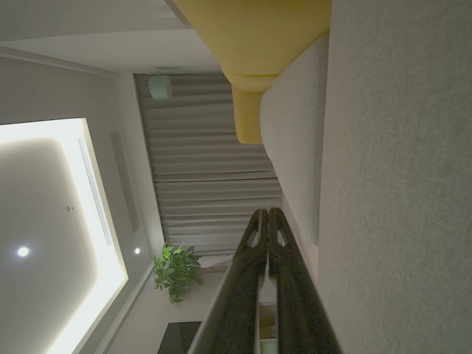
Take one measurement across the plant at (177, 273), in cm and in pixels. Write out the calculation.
Physical size ≈ 71.3 cm
Edge pixels: (175, 250), (180, 301)
Apparent size = sqrt((180 - 175)^2 + (301 - 250)^2) = 51 px
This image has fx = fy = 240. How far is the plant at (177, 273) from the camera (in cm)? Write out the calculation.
Distance = focal length * physical size / apparent size = 240 * 71.3 / 51 = 335.5 cm
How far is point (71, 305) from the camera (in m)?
2.272
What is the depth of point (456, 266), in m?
0.134
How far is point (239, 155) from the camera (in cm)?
375.3
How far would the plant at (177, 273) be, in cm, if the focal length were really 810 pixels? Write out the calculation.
Distance = focal length * physical size / apparent size = 810 * 71.3 / 51 = 1132.4 cm
